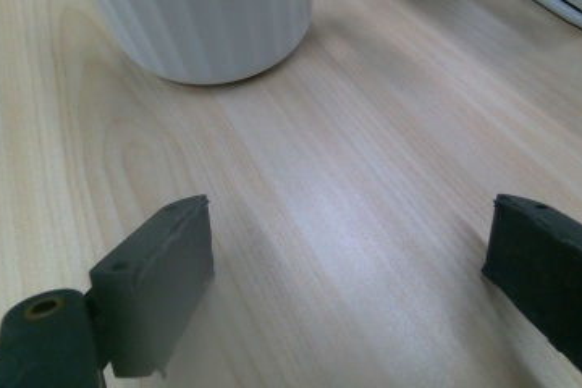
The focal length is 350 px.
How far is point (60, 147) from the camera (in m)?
0.123
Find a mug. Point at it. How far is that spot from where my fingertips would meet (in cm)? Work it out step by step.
Where the fingertips would meet: at (345, 214), depth ~ 11.2 cm
Mug: at (206, 42), depth ~ 11.5 cm
Ahead = object depth - fingertip depth = 11.5 - 11.2 = 0.3 cm
Right of the fingertips ~ -4.5 cm
Down from the fingertips ~ -5.6 cm
Total distance = sqrt(ahead**2 + right**2 + down**2) = sqrt(0.3**2 + (-4.5)**2 + (-5.6)**2) = 7.2 cm
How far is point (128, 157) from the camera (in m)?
0.121
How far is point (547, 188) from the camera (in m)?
0.112
